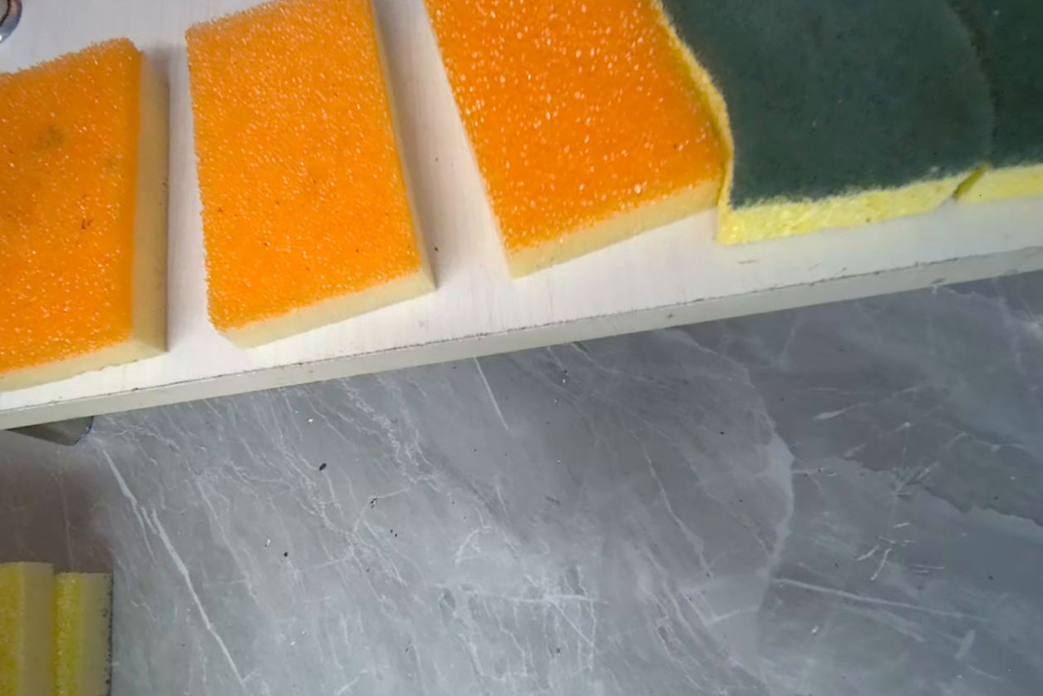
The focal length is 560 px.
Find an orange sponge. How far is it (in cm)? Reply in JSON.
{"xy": [310, 232], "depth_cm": 17.8}
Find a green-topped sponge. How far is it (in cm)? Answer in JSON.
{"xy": [830, 59], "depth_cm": 16.0}
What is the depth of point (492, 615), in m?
0.22
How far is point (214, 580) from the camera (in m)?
0.24
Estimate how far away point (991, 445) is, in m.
0.21
